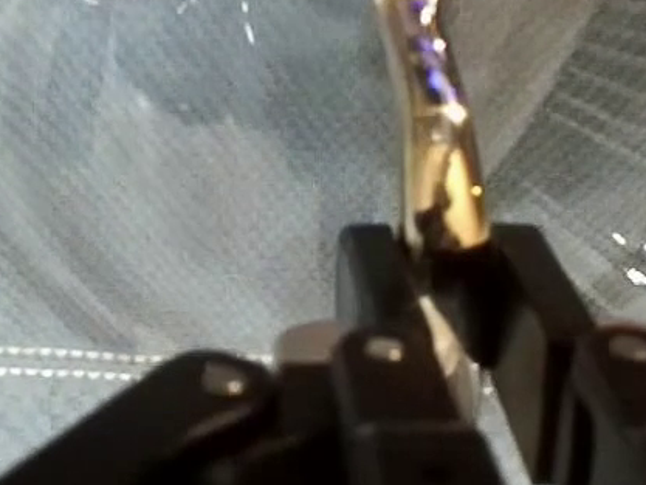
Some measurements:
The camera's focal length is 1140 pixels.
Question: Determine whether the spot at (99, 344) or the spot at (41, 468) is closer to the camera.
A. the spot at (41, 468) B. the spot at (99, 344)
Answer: A

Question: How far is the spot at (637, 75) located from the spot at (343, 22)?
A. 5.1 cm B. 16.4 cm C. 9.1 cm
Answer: C

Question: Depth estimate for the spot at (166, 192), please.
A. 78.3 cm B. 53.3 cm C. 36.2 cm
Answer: C

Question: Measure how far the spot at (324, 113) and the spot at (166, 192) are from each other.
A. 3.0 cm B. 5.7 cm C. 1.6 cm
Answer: B

